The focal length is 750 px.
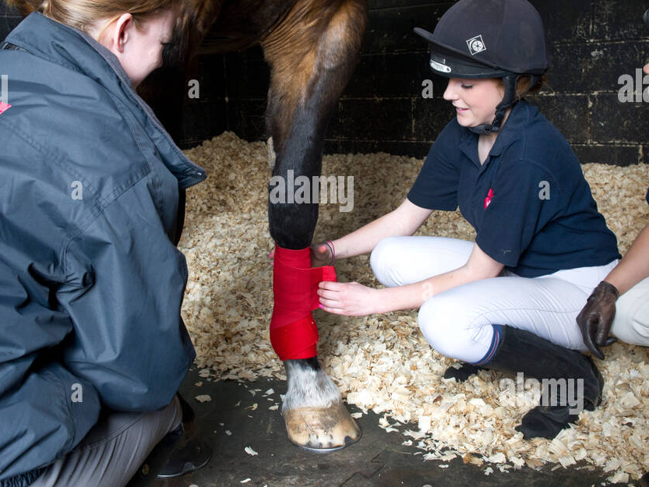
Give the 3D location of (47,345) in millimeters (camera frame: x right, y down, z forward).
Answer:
(-399, 147, 1080)

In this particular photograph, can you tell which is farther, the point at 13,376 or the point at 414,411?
the point at 414,411

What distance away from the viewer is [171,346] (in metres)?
1.20

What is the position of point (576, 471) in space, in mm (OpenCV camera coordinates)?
(620, 561, 1877)

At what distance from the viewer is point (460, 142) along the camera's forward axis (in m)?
2.25

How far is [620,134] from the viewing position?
4279mm

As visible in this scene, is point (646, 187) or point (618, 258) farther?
point (646, 187)

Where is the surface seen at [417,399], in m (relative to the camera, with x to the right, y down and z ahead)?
(0.28, 0.46, 2.25)

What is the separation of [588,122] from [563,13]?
0.63 meters

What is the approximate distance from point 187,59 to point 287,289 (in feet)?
2.39

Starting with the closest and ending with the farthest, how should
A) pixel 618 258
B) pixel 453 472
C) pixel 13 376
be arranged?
pixel 13 376
pixel 453 472
pixel 618 258

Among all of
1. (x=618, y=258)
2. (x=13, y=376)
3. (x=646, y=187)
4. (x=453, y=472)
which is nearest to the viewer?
(x=13, y=376)

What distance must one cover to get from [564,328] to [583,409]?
23cm

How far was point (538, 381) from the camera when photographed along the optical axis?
7.25ft

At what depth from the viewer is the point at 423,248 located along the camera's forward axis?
2.40 m

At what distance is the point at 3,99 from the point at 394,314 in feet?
6.32

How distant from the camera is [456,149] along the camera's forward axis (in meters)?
2.29

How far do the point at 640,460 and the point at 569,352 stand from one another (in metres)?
0.33

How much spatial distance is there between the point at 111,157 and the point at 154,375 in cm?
35

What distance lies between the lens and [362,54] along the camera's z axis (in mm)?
4961

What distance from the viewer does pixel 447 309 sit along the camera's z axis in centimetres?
203

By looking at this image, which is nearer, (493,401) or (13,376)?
(13,376)

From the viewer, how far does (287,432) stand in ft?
6.99
